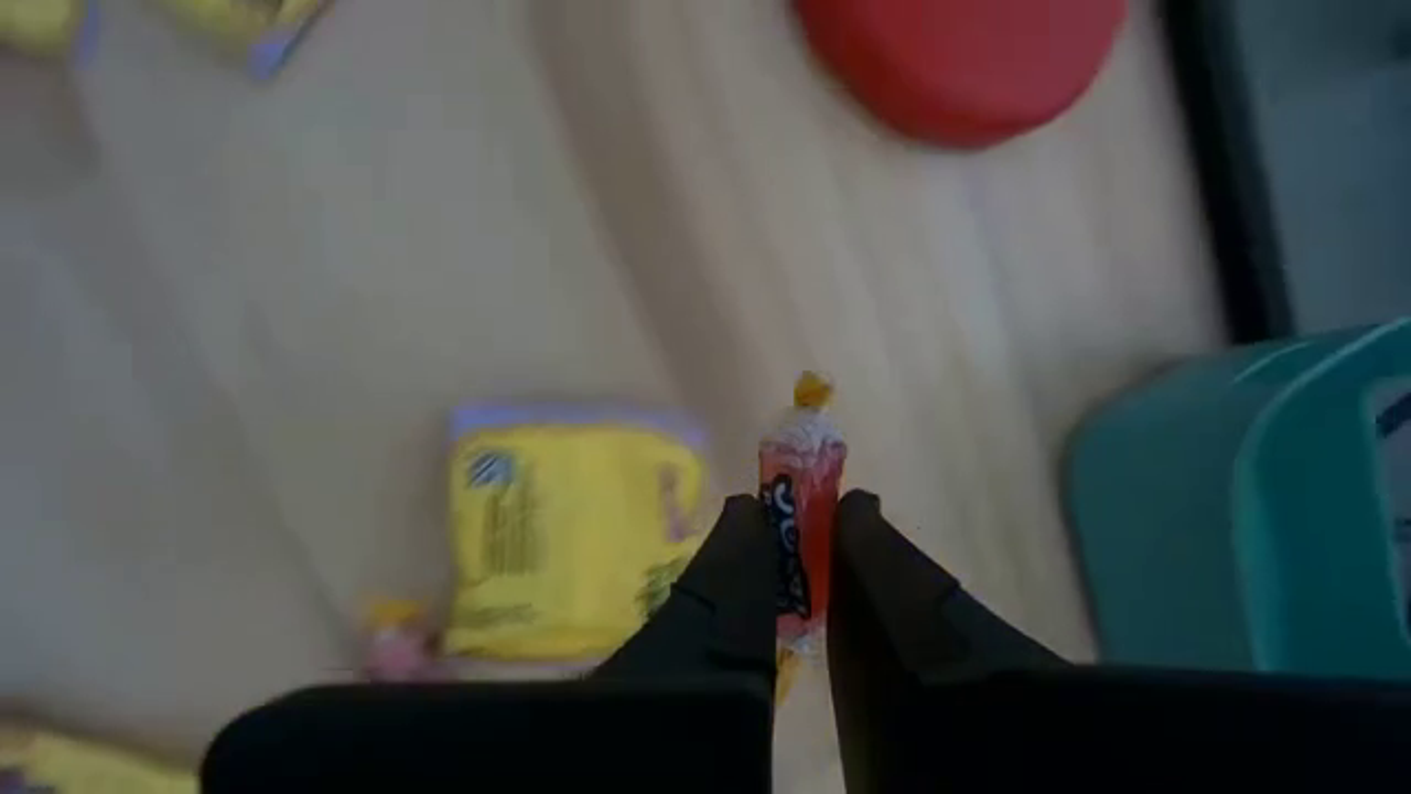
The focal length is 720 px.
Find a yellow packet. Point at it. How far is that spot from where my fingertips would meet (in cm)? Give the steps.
Where the fingertips would meet: pixel (781, 522), depth ≈ 10.9 cm
Yellow packet: pixel (576, 477), depth ≈ 20.9 cm
Forward = object depth - fingertip depth = 20.9 - 10.9 = 10.0 cm
Right of the fingertips ≈ -5.0 cm
Down from the fingertips ≈ 0.4 cm
Straight-line distance = sqrt(forward^2 + right^2 + down^2) = sqrt(10.0^2 + (-5.0)^2 + 0.4^2) = 11.2 cm
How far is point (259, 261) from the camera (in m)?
0.184
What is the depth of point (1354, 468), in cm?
31.0
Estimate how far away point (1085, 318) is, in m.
0.303
